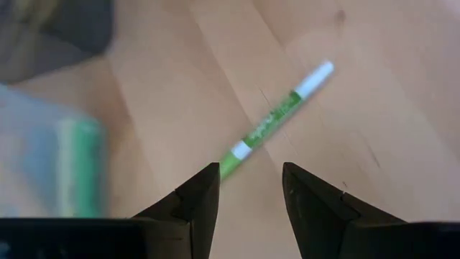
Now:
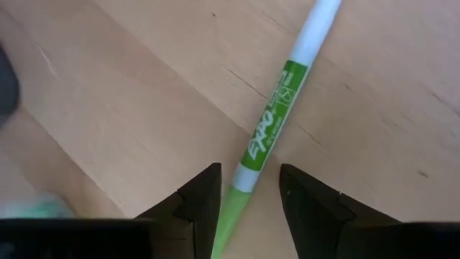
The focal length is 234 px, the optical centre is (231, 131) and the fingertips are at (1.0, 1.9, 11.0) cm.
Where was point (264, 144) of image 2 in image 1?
[261, 133]
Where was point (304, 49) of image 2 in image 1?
[305, 88]
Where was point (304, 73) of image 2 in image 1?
[299, 101]
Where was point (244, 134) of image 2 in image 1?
[249, 124]
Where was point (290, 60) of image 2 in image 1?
[293, 91]
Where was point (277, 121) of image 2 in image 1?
[274, 122]
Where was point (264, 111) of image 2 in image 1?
[268, 114]
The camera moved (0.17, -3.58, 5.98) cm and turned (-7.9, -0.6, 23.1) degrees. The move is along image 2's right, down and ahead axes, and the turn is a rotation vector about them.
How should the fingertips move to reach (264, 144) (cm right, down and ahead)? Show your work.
Match in image 1: (261, 133)
Lens distortion: small
With the camera's turn undone = (261, 133) rotated by (7.9, 0.6, -23.1) degrees = (256, 89)
Shift in y = 89 − 144 = -55 px
Pixels from centre = 89 − 131 = -42 px
Depth = (focal length × move down − pixels from centre × move ahead) / shift = (234 × (-3.58) − (-42) × 5.98) / (-55) = (-837.72 − (-251.16)) / (-55) = -586.56 / (-55) = 10.7 cm
Right of the camera = (x − centre x) × depth / focal length = (264 − 231) × 10.7 / 234 = 1.5 cm
Down from the camera = (y − centre y) × depth / focal length = (144 − 131) × 10.7 / 234 = 0.6 cm
From the fingertips = (right, down, depth) − fingertips = (1.5, 0.6, 10.7) − (1.0, 1.9, 11.0) = (0.5, -1.3, -0.3) cm
Is that point where the fingertips would close? maybe
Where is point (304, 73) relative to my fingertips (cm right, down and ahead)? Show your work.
Match in image 1: (299, 101)
Lens distortion: small
With the camera's turn undone = (299, 101) rotated by (7.9, 0.6, -23.1) degrees = (280, 42)
Shift in y = 42 − 73 = -31 px
Pixels from centre = 42 − 131 = -89 px
Depth = (focal length × move down − pixels from centre × move ahead) / shift = (234 × (-3.58) − (-89) × 5.98) / (-31) = (-837.72 − (-532.22)) / (-31) = -305.5 / (-31) = 9.9 cm
Right of the camera = (x − centre x) × depth / focal length = (304 − 231) × 9.9 / 234 = 3.1 cm
Down from the camera = (y − centre y) × depth / focal length = (73 − 131) × 9.9 / 234 = -2.5 cm
From the fingertips = (right, down, depth) − fingertips = (3.1, -2.5, 9.9) − (1.0, 1.9, 11.0) = (2.1, -4.4, -1.1) cm
Is that point where the fingertips would close? no
